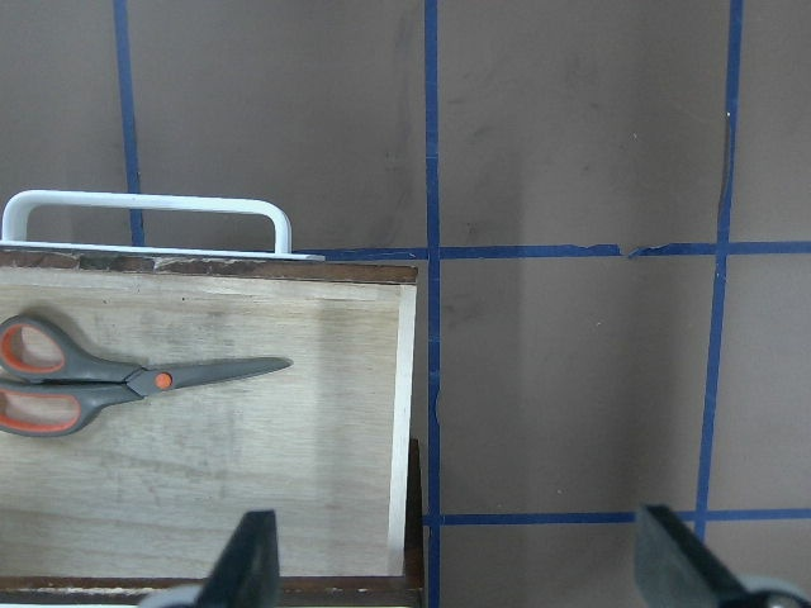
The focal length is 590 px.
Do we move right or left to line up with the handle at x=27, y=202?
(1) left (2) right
(1)
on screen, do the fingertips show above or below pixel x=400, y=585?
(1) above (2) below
(1)
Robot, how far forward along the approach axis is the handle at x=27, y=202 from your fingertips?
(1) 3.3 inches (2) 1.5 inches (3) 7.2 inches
(3)
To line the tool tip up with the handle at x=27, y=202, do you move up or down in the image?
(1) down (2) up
(2)
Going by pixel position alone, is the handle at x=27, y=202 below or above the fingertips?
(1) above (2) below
(1)
